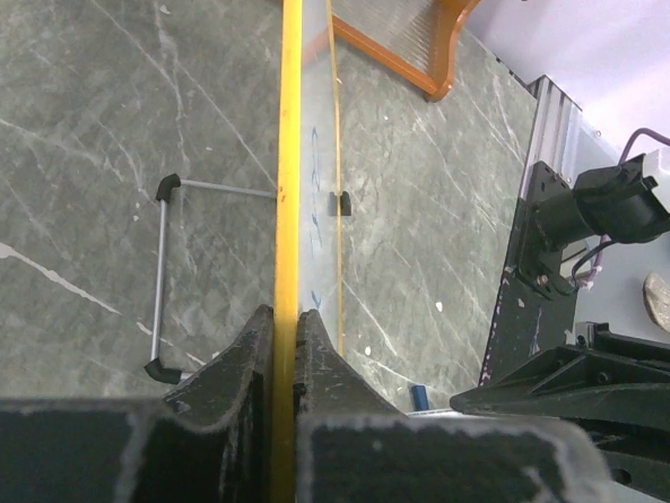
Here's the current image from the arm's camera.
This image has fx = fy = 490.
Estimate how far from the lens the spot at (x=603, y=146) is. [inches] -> Roughly 32.3 inches.
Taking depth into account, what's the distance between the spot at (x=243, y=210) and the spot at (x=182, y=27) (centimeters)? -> Roughly 18.2 centimeters.
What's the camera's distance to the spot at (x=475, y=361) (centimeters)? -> 50.9 centimeters or so.
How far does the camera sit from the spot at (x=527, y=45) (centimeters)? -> 76.4 centimeters, roughly.
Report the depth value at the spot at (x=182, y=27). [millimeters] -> That's 440 millimeters.
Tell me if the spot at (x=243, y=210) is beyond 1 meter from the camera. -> no
